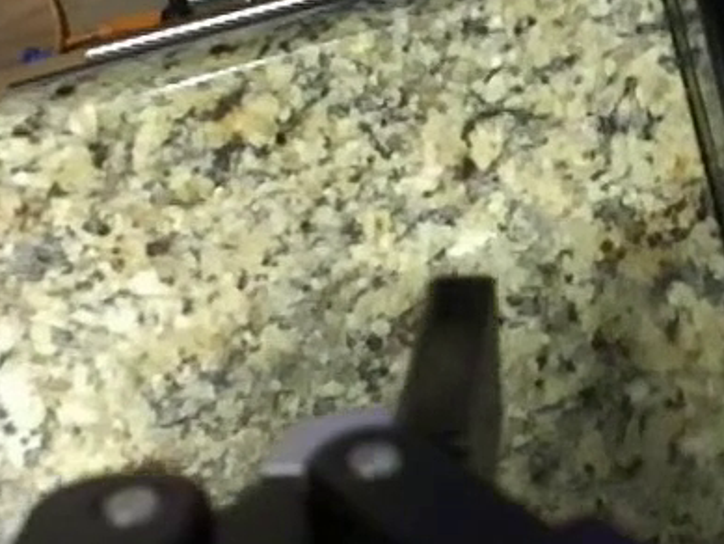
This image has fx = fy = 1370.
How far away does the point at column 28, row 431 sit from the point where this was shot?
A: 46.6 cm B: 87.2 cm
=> A
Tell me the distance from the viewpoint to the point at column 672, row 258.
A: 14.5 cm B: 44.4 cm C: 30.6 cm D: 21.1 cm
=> B
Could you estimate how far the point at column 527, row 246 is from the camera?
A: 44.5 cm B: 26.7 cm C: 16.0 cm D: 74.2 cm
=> A
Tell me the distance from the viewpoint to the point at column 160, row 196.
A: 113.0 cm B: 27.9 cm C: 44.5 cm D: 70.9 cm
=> C
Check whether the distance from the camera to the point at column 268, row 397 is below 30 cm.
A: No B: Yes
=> A
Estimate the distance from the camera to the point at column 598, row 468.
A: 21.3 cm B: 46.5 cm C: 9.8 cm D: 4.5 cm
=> B
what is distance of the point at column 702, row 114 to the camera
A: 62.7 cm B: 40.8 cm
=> B
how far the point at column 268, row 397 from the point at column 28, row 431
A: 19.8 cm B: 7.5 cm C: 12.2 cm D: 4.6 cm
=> B
